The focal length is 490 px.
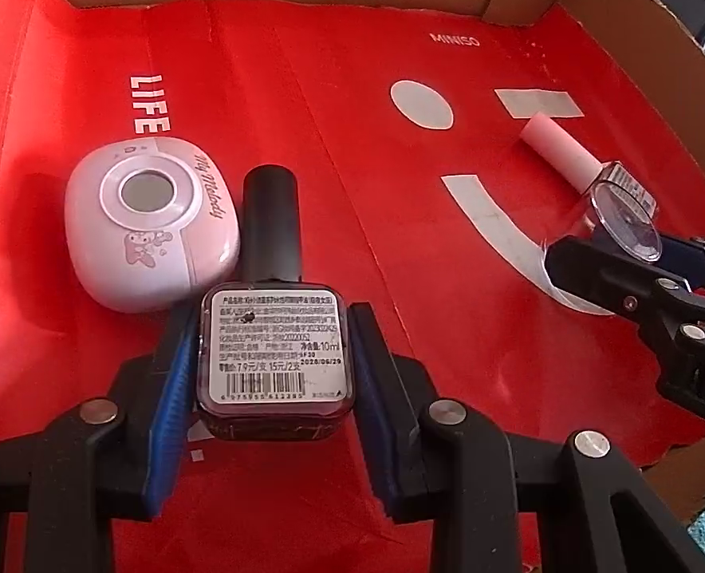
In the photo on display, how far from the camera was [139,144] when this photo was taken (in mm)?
124

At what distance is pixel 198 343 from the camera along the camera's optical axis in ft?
0.35

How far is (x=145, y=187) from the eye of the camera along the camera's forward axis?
11.5 cm

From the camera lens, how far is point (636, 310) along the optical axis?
0.14 meters

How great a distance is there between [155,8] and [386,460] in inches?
8.28

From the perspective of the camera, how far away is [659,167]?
24.2 cm

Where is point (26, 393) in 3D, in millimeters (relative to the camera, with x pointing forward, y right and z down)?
(96, -74, 29)

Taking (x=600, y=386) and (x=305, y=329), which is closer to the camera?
(x=305, y=329)

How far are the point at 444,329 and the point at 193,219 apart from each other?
8.3 centimetres

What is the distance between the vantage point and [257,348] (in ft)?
0.34

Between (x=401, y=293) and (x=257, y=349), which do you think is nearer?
(x=257, y=349)

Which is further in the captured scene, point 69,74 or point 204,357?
point 69,74

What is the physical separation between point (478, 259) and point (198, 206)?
10.0 cm

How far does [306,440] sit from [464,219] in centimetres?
10.2

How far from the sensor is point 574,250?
15.9cm

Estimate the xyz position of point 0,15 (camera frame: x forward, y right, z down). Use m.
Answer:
(0.123, -0.125, -0.094)

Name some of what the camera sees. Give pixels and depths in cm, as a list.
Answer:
- pale pink rounded case (149, 235): 11.0 cm
- dark nail polish bottle (274, 361): 10.4 cm

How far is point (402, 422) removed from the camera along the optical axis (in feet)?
0.28
